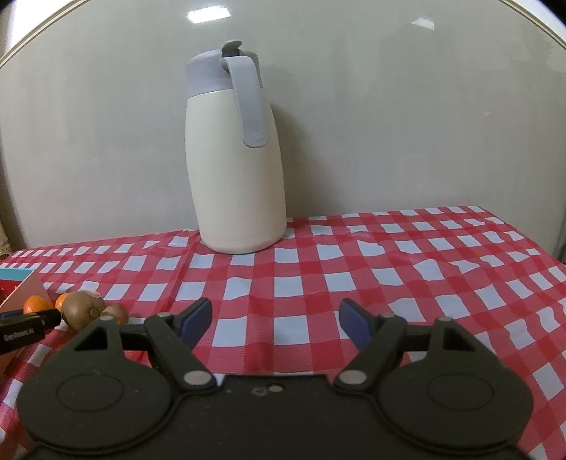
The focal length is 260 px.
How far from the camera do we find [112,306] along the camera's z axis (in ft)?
0.723

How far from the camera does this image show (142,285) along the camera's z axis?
29.7cm

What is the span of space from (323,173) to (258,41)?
254 millimetres

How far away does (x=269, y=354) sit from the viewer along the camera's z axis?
19.8 cm

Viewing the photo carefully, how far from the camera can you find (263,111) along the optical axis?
0.782ft

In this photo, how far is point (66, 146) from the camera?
395 millimetres

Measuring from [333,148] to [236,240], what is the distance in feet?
0.734

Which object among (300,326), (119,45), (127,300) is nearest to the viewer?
(300,326)

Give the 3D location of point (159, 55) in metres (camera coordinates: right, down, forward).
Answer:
(-0.199, -0.315, 0.336)

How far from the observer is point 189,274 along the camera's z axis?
312mm

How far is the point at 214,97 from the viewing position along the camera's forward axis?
0.861 feet

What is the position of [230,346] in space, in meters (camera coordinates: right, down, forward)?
(-0.038, 0.090, 0.207)

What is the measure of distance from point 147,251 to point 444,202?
547 millimetres

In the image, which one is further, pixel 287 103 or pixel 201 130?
pixel 287 103

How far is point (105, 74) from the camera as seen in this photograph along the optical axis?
0.340 m

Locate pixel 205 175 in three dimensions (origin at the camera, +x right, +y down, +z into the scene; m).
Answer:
(-0.084, -0.078, 0.306)

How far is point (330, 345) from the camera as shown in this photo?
0.198 meters

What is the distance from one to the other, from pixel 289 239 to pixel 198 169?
156 mm

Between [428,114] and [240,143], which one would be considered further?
[428,114]

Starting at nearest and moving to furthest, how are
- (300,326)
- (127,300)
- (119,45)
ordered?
(300,326) → (127,300) → (119,45)

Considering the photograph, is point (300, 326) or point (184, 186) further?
point (184, 186)

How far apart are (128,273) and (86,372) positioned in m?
0.316

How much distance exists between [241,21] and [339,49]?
16.7 centimetres
